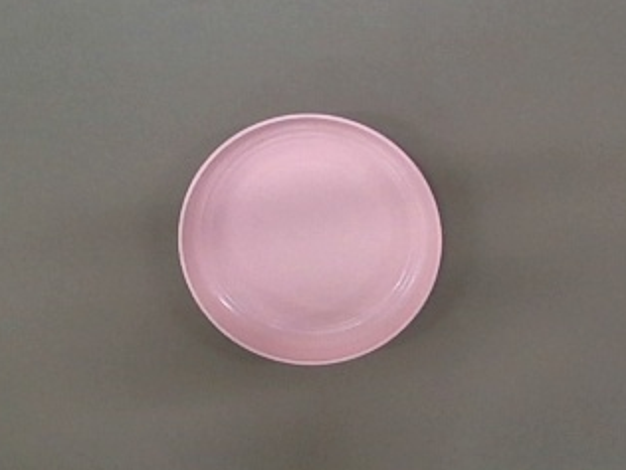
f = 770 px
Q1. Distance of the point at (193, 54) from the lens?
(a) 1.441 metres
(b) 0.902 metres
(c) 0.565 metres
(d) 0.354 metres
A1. c

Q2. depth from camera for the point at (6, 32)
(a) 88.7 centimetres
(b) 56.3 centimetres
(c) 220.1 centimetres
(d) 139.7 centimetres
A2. b

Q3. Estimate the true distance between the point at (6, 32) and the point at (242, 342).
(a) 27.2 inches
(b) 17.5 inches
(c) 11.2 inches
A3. c

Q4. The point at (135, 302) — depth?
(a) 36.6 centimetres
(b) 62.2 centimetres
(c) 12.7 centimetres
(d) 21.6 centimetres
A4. b

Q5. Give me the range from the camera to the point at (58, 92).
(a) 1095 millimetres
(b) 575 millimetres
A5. b

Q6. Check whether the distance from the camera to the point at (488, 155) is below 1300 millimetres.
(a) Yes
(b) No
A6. a

